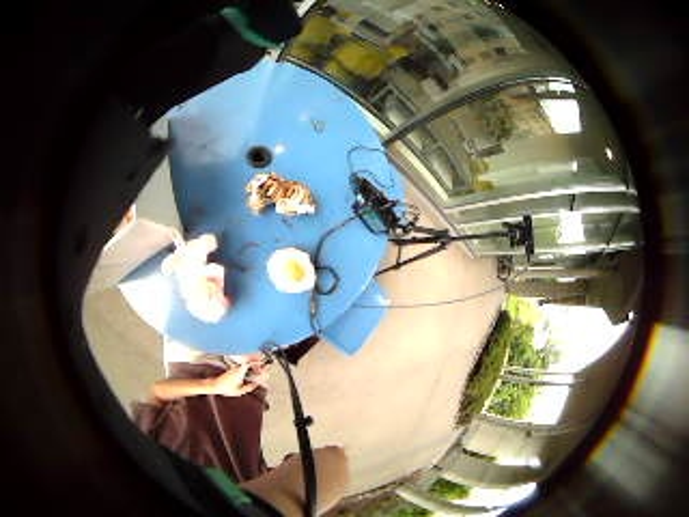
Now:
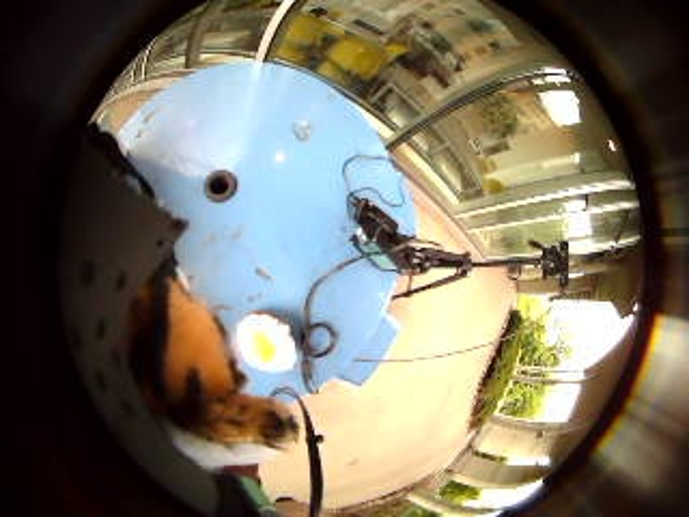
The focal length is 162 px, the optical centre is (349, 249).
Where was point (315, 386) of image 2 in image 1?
[318, 324]
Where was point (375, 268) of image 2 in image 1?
[369, 231]
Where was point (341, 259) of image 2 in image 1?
[344, 218]
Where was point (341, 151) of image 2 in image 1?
[346, 143]
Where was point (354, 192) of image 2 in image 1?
[355, 173]
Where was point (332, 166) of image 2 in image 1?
[340, 154]
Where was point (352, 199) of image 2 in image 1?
[353, 178]
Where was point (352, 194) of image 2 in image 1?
[353, 175]
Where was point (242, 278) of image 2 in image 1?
[269, 223]
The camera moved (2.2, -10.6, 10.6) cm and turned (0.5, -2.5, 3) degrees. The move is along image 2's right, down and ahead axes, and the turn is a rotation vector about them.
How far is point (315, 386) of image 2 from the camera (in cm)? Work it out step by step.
In image 1: (318, 324)
Lens distortion: too large to triangulate
Depth ≈ 31.6 cm
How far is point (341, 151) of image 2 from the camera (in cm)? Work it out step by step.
In image 1: (346, 143)
Lens distortion: too large to triangulate
Depth ≈ 41.1 cm
